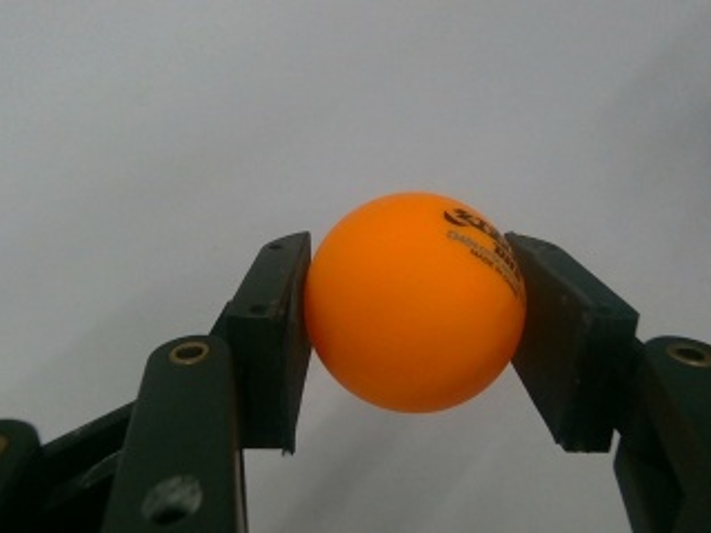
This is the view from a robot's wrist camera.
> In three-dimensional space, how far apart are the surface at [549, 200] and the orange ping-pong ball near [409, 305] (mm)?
roughly 151mm
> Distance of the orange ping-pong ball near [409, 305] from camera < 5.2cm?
Nope
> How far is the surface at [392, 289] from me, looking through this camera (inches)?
It's 3.1in away.
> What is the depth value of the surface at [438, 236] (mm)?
83mm, roughly.
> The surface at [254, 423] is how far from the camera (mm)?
Depth: 80mm.
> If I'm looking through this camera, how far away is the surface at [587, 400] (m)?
That's 0.077m.
